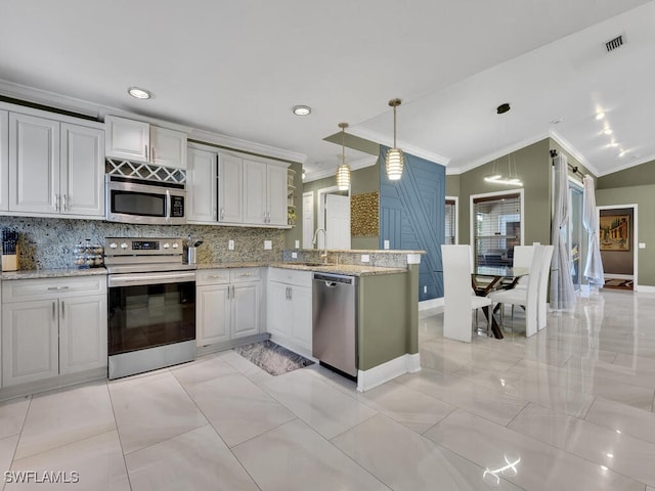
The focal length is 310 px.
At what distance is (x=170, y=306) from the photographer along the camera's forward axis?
9.63 ft

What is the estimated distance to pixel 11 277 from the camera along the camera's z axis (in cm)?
224

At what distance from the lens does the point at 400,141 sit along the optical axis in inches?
199

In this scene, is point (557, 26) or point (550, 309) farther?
point (550, 309)

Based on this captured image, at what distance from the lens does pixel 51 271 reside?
252 cm

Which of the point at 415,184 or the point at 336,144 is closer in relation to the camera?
the point at 336,144

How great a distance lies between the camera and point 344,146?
4301mm

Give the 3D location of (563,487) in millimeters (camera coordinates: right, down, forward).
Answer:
(1136, 1165, 1469)

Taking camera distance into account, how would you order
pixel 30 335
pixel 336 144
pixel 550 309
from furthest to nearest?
pixel 550 309, pixel 336 144, pixel 30 335

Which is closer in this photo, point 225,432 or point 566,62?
point 225,432

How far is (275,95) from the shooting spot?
2762 mm

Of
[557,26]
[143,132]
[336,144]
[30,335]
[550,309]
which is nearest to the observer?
[557,26]

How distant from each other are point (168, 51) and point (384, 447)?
9.56 feet

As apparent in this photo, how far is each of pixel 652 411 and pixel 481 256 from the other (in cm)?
494

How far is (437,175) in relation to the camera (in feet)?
19.7

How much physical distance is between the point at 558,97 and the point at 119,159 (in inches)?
217

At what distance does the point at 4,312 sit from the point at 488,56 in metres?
3.99

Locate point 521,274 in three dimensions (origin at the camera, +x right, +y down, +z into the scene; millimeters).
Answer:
(2476, 372, 3895)

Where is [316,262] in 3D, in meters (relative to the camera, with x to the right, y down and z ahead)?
(-0.13, 0.21, 3.79)

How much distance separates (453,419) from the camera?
2041mm

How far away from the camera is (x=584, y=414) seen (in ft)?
6.89

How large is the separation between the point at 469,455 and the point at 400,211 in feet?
12.8

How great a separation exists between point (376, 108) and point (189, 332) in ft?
9.55
